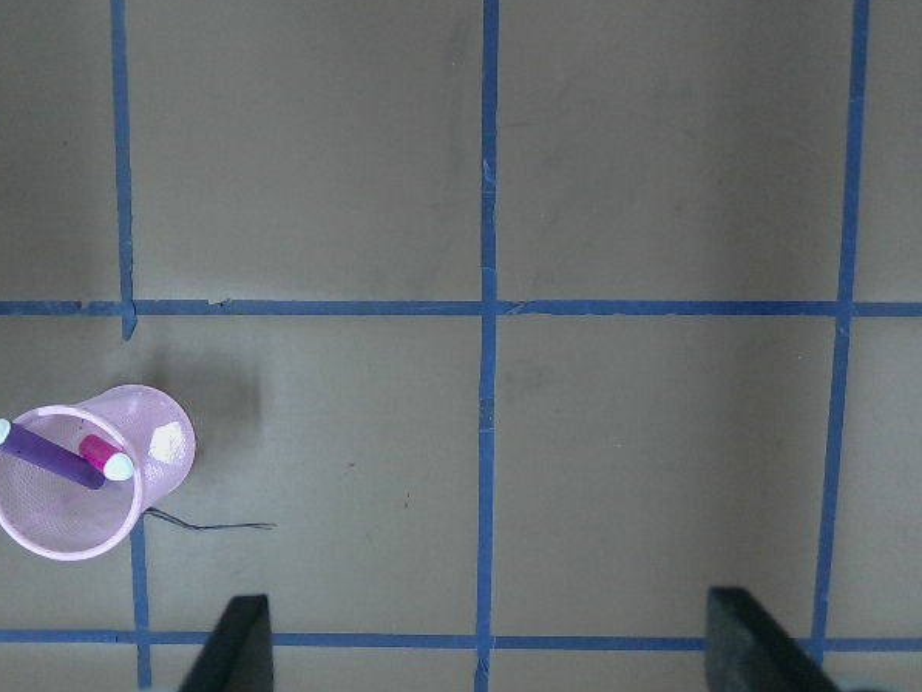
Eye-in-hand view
* **gripper lateral delta to the cup at pixel (149, 442):** 18.7 centimeters left
* **gripper advance to level with the cup at pixel (149, 442):** 28.0 centimeters
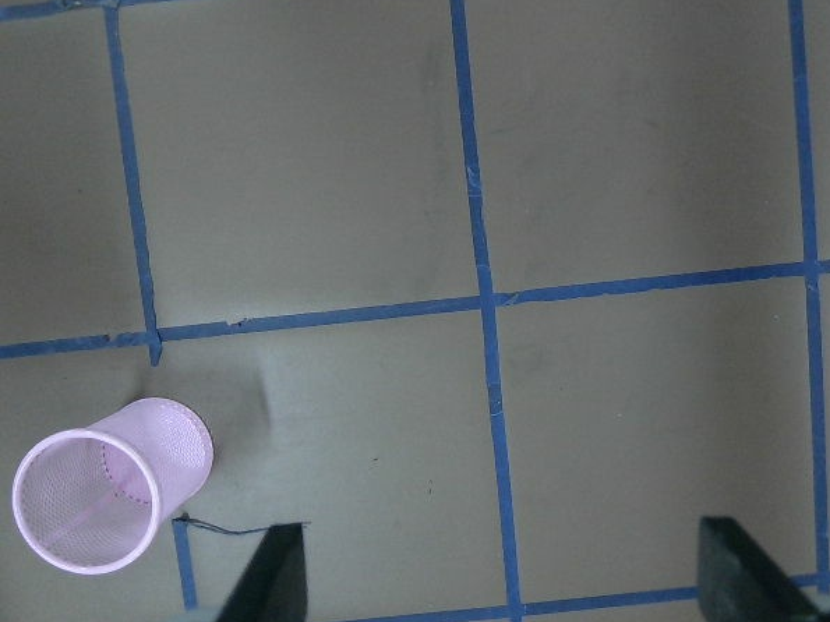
* **gripper lateral delta to the cup at pixel (98, 481):** 26.0 centimeters left
* **gripper advance to level with the cup at pixel (98, 481):** 28.6 centimeters
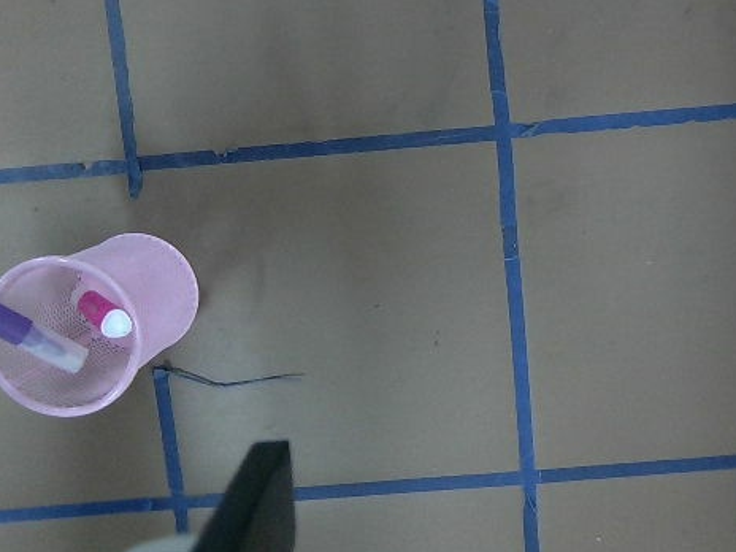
* **gripper lateral delta to the white end cap at pixel (59, 351):** 23.0 centimeters left
* **gripper advance to level with the white end cap at pixel (59, 351):** 23.7 centimeters
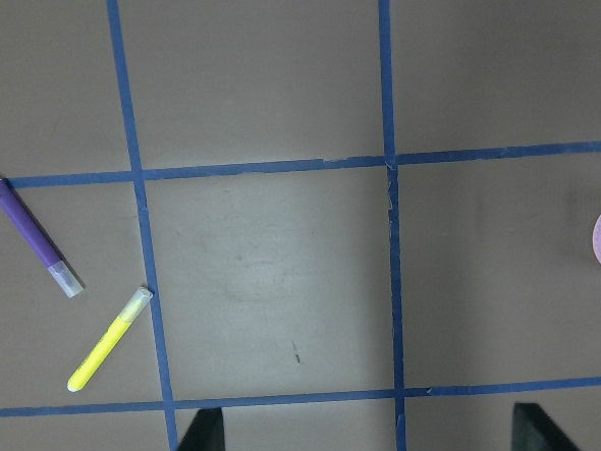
* **gripper lateral delta to the purple pen at pixel (35, 239):** 29.6 centimeters left
* **gripper advance to level with the purple pen at pixel (35, 239):** 29.8 centimeters
